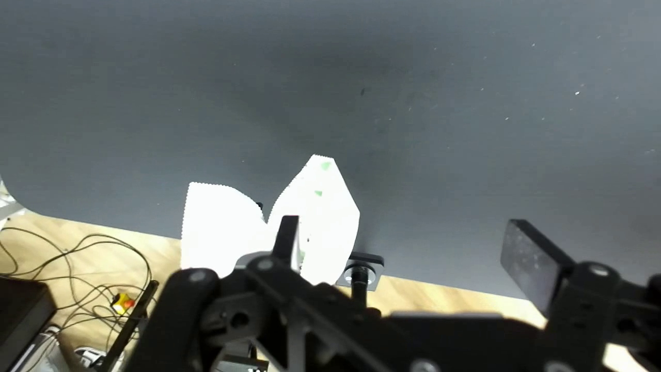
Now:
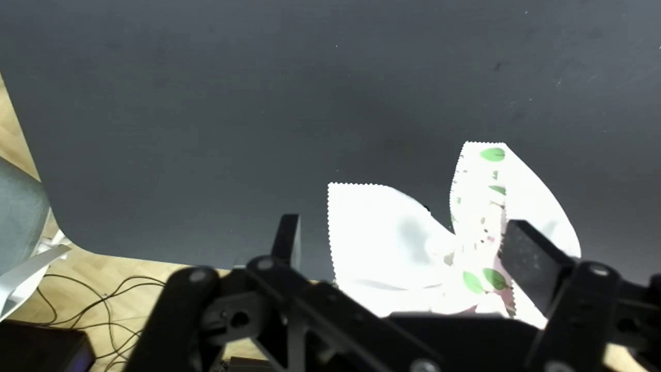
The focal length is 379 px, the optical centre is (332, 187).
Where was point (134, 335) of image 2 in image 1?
[94, 289]
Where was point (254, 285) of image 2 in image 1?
on the gripper
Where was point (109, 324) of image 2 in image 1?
[70, 278]
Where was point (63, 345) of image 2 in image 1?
[24, 296]
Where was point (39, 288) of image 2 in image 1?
[1, 240]
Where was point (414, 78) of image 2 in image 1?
[299, 95]
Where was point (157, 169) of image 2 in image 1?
[93, 149]
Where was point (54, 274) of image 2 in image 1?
[15, 227]
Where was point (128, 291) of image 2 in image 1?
[88, 247]
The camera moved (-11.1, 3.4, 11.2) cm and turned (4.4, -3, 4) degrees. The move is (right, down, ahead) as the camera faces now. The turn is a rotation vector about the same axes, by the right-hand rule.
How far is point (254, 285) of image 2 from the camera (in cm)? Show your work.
In image 1: it moves with the camera, so can't triangulate
Depth: about 10.8 cm
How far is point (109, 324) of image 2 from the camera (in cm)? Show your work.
In image 1: (70, 278)
Lens distortion: small
With the camera's turn undone = (70, 278) rotated by (-4.4, 3, -4) degrees = (101, 323)
Parallax in x = 101 - 109 = -8 px, too small to triangulate
Depth: about 193.8 cm
